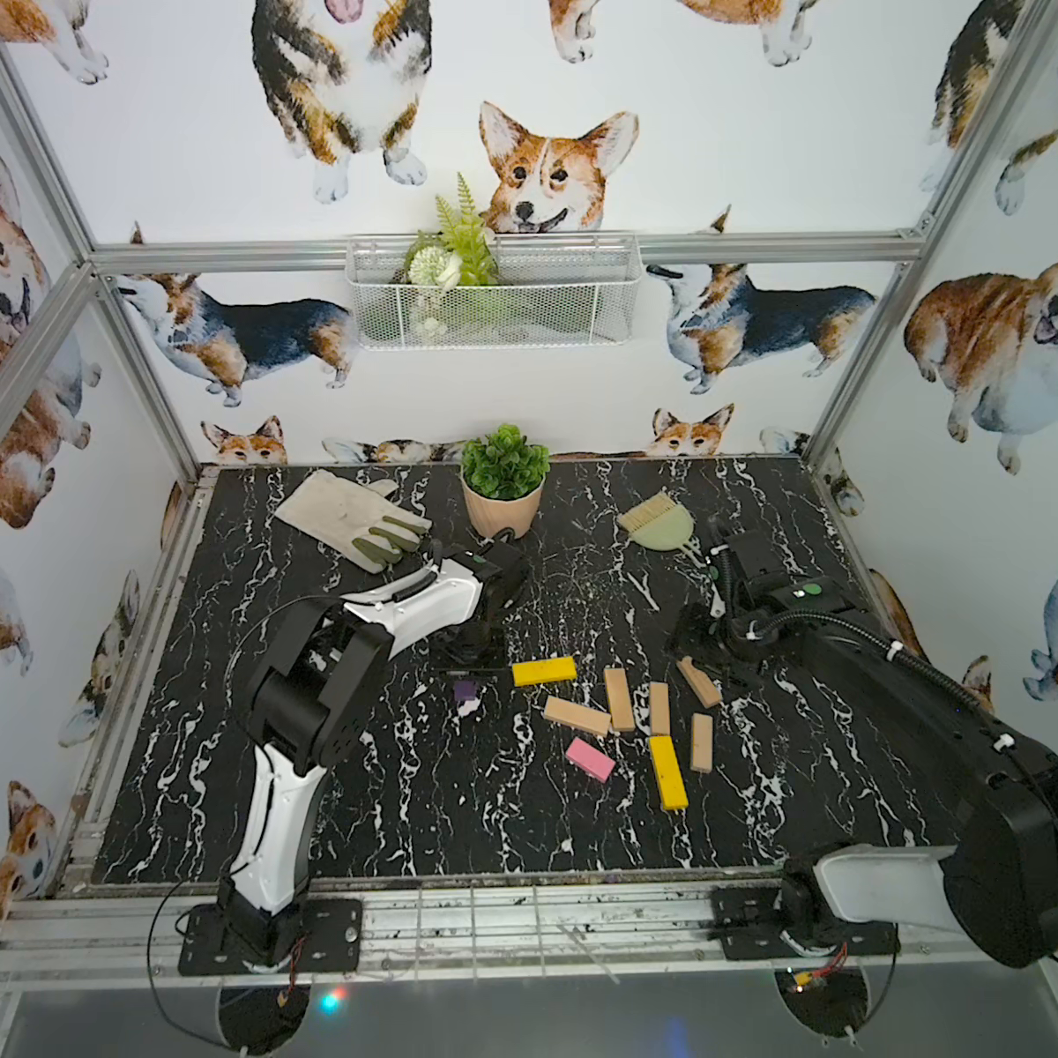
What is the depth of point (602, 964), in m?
0.737
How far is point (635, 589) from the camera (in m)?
1.064
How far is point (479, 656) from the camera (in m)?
0.847
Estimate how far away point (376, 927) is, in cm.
76.6
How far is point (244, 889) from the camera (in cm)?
63.8
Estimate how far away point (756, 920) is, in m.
0.756
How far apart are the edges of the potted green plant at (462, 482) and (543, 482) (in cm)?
12.9
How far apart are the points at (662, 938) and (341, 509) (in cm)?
79.2
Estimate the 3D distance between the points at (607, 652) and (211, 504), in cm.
74.6
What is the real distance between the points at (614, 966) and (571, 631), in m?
0.429
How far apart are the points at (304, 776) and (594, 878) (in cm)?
44.4
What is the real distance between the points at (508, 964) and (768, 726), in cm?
46.0
